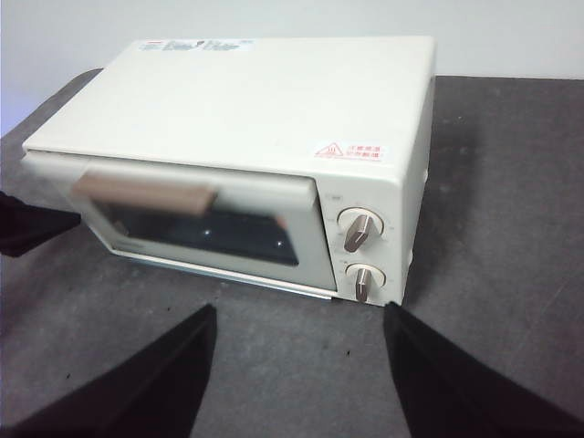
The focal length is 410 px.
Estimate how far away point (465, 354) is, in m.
0.089
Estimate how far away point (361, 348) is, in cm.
41.6
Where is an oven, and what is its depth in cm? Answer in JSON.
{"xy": [256, 109], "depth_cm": 36.4}
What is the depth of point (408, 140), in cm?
30.5
